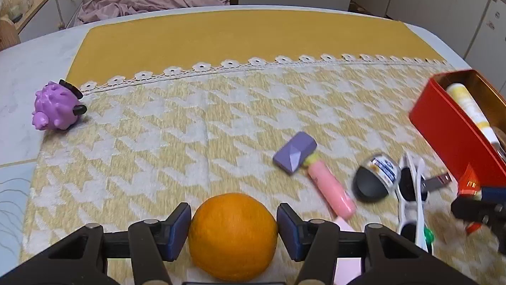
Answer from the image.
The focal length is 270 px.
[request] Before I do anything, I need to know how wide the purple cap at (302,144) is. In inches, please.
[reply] 0.8
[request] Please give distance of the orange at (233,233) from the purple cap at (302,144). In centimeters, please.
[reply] 12.2
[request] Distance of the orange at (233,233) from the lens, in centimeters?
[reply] 12.3
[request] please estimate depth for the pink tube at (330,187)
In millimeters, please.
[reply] 197
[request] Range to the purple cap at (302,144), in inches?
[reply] 8.7
